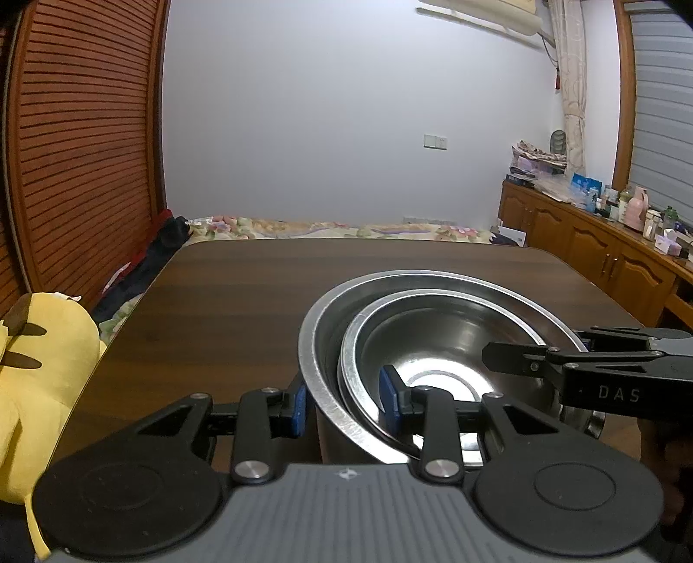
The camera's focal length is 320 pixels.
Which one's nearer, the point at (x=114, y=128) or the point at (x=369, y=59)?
The point at (x=114, y=128)

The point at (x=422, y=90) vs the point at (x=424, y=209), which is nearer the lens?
The point at (x=422, y=90)

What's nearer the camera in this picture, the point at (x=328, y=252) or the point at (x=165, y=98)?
The point at (x=328, y=252)

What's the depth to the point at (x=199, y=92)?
1.57 metres

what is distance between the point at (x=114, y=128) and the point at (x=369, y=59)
1.60 metres

